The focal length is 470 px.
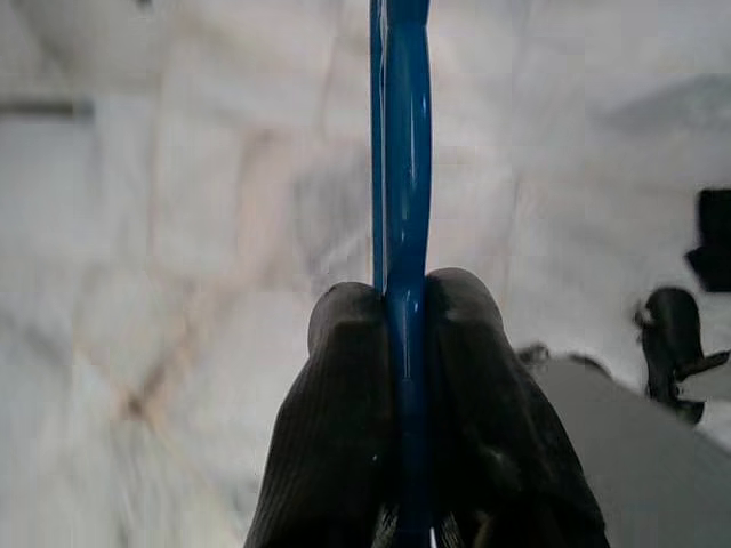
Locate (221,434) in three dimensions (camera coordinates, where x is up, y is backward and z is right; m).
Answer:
(-0.244, -0.702, -0.227)

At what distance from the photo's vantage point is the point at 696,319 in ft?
2.096

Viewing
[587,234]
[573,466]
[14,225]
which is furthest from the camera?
[14,225]

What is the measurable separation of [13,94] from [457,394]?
43.03 inches

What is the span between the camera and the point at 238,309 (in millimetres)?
707

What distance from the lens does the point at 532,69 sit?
26.78 inches

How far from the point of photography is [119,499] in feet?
2.348

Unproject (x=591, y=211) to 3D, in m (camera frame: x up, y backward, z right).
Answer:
(0.089, -0.665, 0.316)

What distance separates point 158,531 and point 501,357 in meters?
0.823

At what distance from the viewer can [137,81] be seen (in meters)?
0.804

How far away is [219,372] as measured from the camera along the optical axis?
0.707m

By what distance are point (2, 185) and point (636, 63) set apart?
3.516ft

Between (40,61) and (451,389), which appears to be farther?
(40,61)

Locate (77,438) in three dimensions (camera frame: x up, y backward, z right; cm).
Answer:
(-26.1, -72.8, -46.3)

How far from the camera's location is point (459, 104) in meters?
0.687

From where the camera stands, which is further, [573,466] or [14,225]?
[14,225]

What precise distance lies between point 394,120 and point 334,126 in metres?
0.657

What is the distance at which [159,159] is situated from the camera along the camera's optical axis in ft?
2.477

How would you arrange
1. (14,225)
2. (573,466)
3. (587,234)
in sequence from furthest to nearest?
(14,225)
(587,234)
(573,466)

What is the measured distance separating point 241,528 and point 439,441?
753 mm

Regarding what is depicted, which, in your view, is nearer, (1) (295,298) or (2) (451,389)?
(2) (451,389)

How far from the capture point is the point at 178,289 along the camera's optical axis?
2.364 feet

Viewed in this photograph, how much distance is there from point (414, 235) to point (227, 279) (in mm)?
672
